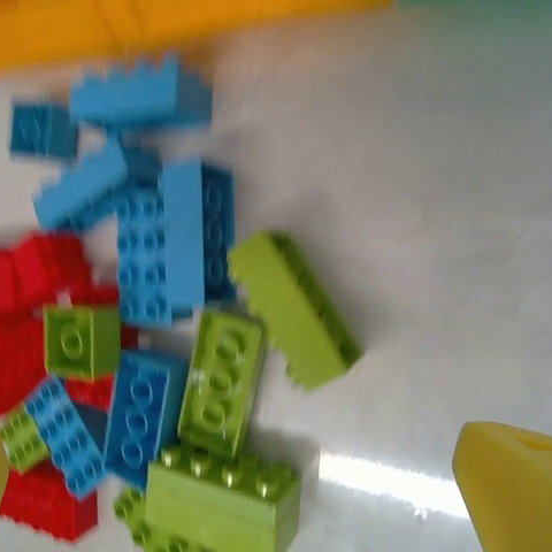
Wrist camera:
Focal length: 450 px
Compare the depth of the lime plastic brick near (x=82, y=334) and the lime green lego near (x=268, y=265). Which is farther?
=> the lime plastic brick
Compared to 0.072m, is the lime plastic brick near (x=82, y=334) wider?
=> nope
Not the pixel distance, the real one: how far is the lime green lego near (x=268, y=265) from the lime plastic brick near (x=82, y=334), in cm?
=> 9.6cm
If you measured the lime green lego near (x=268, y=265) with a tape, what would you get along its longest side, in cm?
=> 6.2cm
